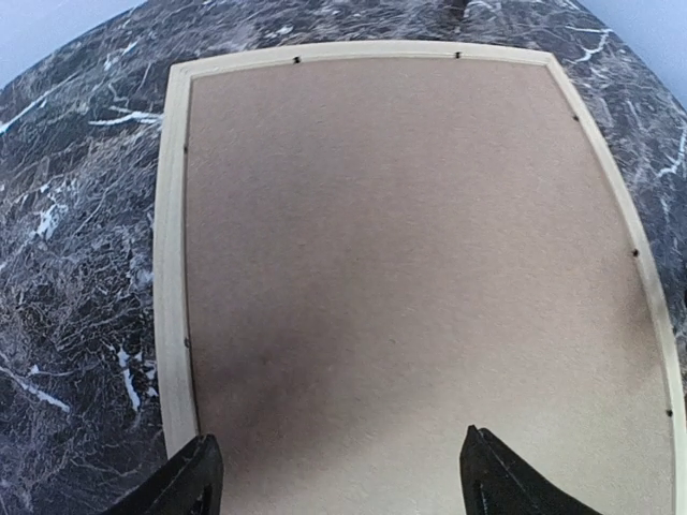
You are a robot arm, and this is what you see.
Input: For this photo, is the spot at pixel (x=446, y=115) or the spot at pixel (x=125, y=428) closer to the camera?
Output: The spot at pixel (x=125, y=428).
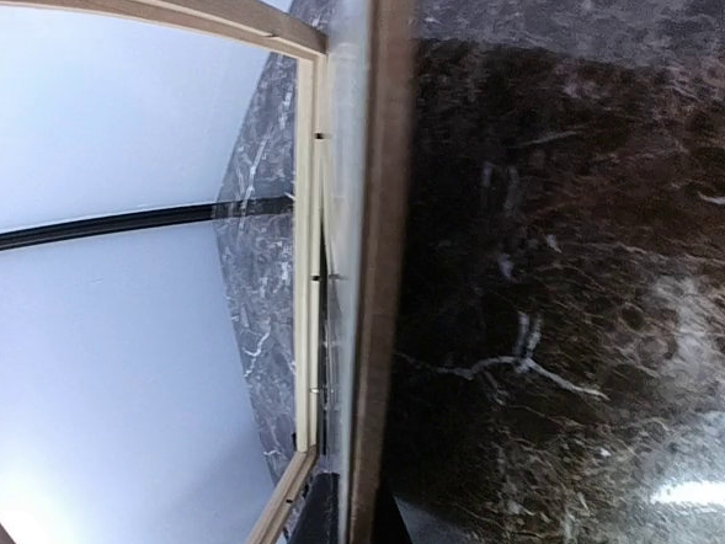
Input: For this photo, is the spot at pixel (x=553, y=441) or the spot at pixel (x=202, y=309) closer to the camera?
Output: The spot at pixel (x=553, y=441).
